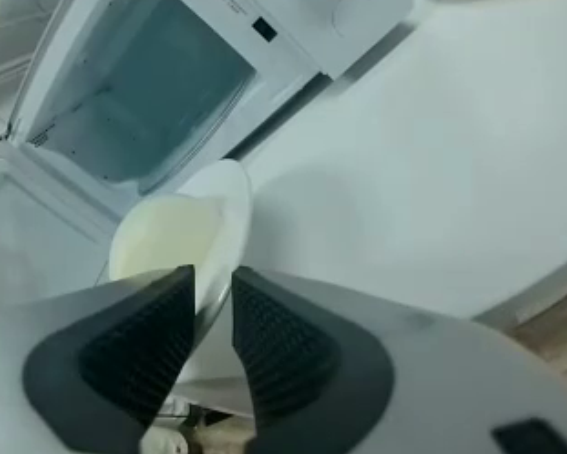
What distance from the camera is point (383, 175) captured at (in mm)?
162

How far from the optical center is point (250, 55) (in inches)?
8.30

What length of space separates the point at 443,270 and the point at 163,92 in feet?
1.68

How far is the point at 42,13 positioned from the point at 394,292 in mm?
5545

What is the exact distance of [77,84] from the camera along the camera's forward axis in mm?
300

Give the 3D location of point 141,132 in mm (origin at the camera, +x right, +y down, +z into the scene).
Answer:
(-277, -176, 468)

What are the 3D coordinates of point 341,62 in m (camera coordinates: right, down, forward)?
(0.053, -0.126, 0.196)

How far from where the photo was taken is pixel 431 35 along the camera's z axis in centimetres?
17.2

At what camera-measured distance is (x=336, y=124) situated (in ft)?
0.70

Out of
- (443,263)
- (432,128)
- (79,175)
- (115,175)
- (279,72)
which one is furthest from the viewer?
(115,175)

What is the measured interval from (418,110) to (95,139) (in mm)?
448

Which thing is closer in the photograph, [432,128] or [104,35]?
[432,128]

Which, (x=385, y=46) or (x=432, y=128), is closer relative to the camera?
(x=432, y=128)

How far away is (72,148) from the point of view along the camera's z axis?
0.32 metres

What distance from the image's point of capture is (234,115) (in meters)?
0.25

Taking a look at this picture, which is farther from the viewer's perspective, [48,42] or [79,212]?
[79,212]

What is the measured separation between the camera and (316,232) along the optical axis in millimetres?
180

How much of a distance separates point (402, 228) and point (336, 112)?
0.13m

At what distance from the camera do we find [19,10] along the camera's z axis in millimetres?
1920

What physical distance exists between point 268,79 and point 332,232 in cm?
15.4

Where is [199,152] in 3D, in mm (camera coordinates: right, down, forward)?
(-87, -76, 273)

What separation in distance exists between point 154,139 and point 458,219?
519 mm

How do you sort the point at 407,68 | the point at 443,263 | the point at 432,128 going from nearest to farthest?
1. the point at 443,263
2. the point at 432,128
3. the point at 407,68
